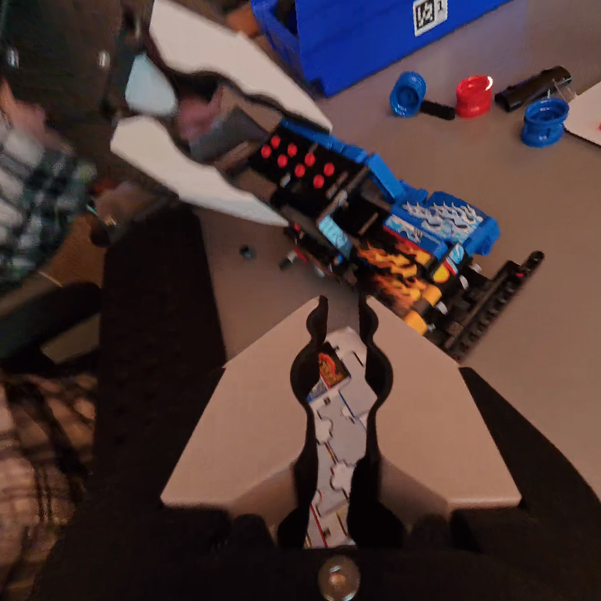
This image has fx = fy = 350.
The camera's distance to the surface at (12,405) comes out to 28 cm.
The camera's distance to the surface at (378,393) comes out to 10 cm.
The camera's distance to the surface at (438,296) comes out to 17 cm.
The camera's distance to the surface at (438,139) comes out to 32 cm.
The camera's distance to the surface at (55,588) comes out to 5 cm.
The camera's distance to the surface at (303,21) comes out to 37 cm.
